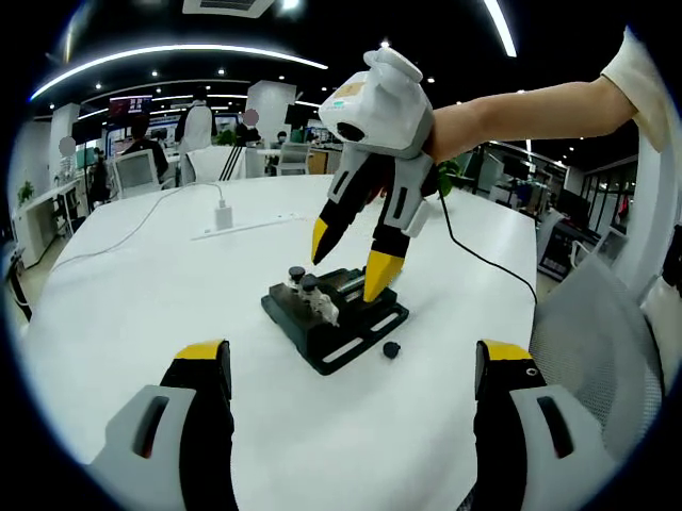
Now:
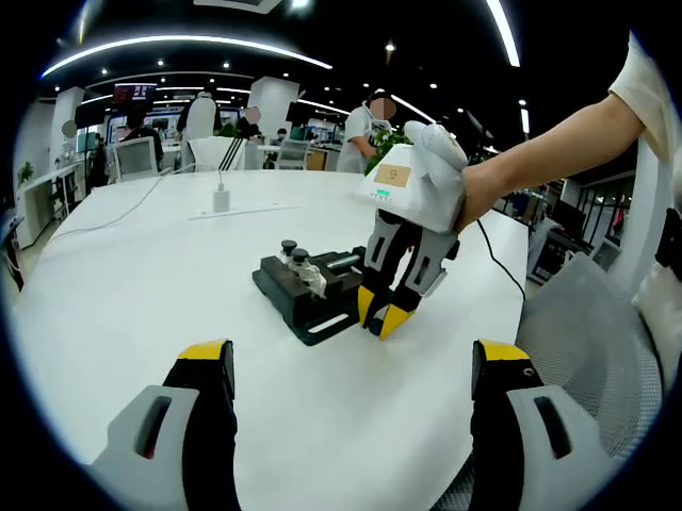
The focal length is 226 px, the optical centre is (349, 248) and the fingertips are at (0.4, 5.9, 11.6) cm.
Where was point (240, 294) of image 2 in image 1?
[249, 320]
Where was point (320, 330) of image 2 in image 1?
[334, 359]
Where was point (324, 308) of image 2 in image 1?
[337, 336]
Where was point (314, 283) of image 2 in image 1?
[326, 312]
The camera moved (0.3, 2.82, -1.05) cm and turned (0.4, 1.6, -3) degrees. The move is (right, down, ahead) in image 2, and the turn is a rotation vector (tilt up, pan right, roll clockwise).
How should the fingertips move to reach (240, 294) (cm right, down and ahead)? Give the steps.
In image 1: (249, 320)
Lens distortion: too large to triangulate
Depth ≈ 24.6 cm
Right of the camera ≈ -13.2 cm
Down from the camera ≈ 5.6 cm
Offset = (right, down, depth) − fingertips = (-13.2, 5.6, 24.6) − (0.4, 5.9, 11.6) = (-13.6, -0.3, 13.0) cm
Is that point where the fingertips would close? no
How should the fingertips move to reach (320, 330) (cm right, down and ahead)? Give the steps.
In image 1: (334, 359)
Lens distortion: too large to triangulate
Depth ≈ 22.5 cm
Right of the camera ≈ -3.1 cm
Down from the camera ≈ 8.7 cm
Offset = (right, down, depth) − fingertips = (-3.1, 8.7, 22.5) − (0.4, 5.9, 11.6) = (-3.5, 2.8, 10.9) cm
Is that point where the fingertips would close? no
